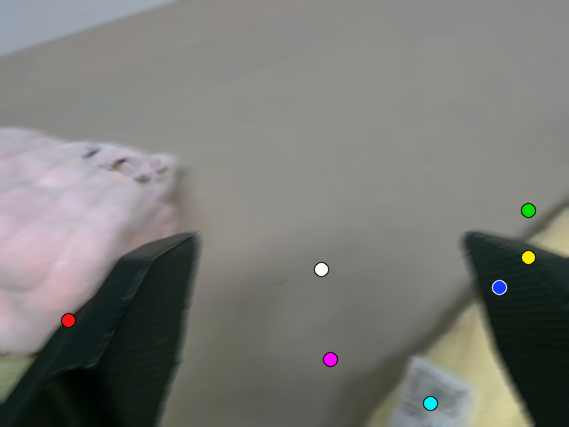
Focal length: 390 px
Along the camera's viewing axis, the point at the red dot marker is 7 centimetres out.
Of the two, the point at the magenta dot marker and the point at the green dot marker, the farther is the point at the green dot marker.
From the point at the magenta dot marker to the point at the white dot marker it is 5 centimetres.
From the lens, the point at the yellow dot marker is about 8 centimetres away.
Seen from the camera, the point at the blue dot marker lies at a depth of 9 centimetres.
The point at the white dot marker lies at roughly 20 centimetres from the camera.
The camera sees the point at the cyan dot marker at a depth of 14 centimetres.
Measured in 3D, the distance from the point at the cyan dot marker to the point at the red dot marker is 12 centimetres.
